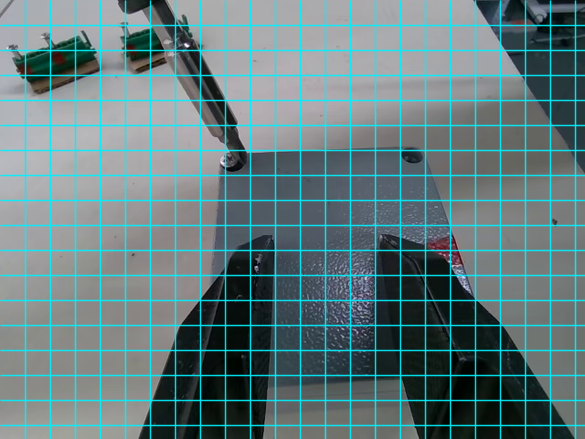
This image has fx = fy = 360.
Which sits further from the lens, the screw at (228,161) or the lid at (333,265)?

The screw

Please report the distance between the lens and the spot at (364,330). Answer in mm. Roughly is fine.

Approx. 92 millimeters

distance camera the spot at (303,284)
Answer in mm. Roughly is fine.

Approx. 97 millimeters

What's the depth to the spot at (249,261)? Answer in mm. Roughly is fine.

Approx. 78 millimeters

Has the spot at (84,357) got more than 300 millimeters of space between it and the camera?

No

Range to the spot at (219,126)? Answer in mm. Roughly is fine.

Approx. 107 millimeters

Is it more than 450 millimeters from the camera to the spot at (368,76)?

No

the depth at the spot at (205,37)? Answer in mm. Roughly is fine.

Approx. 266 millimeters

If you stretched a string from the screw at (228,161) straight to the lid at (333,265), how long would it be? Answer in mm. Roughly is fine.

Approx. 51 millimeters

